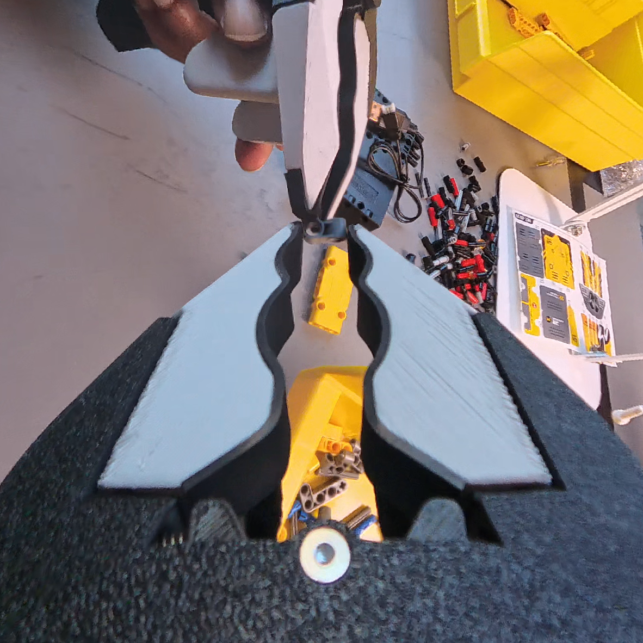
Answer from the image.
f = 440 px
- Work out how much farther the spot at pixel [416, 155] lies from the camera than the spot at pixel [261, 59] does.
[A] 16.4 inches [B] 71.0 inches [C] 7.9 inches [D] 34.1 inches
- C
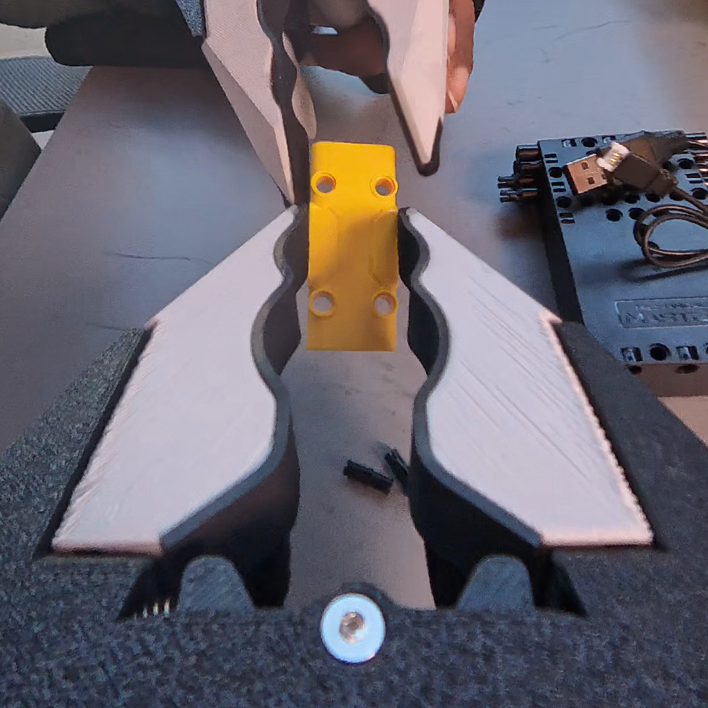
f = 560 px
- Work out how much farther the spot at pixel [502, 36] lies from the camera than the spot at pixel [344, 492] does.
[A] 6.8 inches [B] 4.1 inches [C] 2.5 inches
- B
